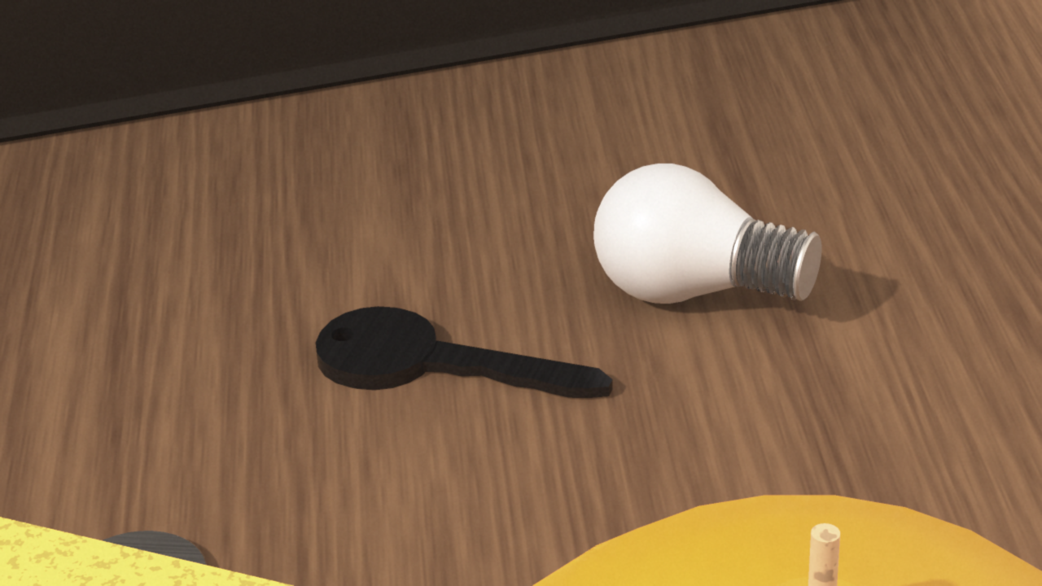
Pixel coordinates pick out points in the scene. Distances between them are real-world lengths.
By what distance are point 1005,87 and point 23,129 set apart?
0.641 ft

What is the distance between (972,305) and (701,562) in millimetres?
178

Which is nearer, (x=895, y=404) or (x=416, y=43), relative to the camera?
(x=895, y=404)

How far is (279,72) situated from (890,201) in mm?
126

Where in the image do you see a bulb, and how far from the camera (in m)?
[695,240], 0.354 m

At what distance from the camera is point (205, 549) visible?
320 millimetres

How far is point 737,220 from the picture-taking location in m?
0.357

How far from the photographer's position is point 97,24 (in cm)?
40.8

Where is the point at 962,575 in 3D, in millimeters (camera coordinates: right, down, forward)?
(41, 26, 198)

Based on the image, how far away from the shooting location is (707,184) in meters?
0.361

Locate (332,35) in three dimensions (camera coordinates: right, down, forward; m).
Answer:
(-0.038, -0.051, 0.428)

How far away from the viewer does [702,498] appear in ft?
1.068

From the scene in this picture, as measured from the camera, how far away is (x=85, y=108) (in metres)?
0.424

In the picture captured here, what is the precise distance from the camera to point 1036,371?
1.146 feet

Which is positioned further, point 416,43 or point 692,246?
point 416,43

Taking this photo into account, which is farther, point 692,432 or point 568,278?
point 568,278

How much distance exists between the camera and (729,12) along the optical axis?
455mm

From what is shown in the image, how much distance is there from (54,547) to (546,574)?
72 mm
